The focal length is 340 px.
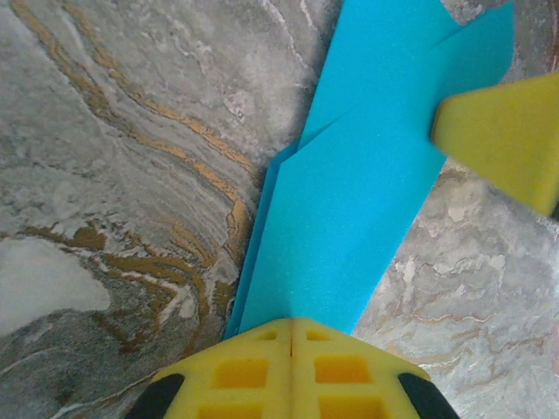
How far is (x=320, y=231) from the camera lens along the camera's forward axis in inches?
3.58

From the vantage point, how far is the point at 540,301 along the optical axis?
0.182m

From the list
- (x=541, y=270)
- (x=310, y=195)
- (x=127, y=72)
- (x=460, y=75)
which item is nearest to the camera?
(x=127, y=72)

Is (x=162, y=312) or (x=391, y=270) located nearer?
(x=162, y=312)

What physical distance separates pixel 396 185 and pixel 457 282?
0.198 ft

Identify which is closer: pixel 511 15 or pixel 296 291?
pixel 296 291

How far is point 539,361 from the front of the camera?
197mm

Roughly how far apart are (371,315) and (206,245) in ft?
0.208

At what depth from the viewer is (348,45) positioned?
85mm

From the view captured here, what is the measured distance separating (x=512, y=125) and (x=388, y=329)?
74mm

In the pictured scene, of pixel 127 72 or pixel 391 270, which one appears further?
pixel 391 270

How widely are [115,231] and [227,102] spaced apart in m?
0.035

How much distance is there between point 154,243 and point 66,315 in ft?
0.068

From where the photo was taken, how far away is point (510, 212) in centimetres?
14.8

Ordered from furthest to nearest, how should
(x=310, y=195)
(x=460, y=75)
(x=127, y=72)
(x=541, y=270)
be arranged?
1. (x=541, y=270)
2. (x=460, y=75)
3. (x=310, y=195)
4. (x=127, y=72)

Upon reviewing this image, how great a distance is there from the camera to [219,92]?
0.073 meters

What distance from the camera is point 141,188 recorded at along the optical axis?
0.069 metres

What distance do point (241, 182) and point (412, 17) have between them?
67 millimetres

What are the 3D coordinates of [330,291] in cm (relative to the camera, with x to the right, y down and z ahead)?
(1.3, 2.3, 9.7)

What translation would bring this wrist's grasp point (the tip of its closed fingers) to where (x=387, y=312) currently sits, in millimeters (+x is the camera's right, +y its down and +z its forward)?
(34, 0, 23)

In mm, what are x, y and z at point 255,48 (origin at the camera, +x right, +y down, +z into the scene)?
(-6, -36, 75)

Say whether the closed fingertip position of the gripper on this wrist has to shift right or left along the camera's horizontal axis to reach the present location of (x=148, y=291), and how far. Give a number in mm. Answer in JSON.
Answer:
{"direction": "left", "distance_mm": 30}

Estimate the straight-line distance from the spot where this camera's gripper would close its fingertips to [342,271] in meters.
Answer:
0.024

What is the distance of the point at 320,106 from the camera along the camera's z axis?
85 mm

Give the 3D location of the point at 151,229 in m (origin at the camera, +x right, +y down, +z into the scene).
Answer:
(-0.027, 0.004, 0.071)

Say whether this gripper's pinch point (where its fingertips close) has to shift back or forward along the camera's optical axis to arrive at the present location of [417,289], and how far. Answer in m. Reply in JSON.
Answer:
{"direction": "forward", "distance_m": 0.030}

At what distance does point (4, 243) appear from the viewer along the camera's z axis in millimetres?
59
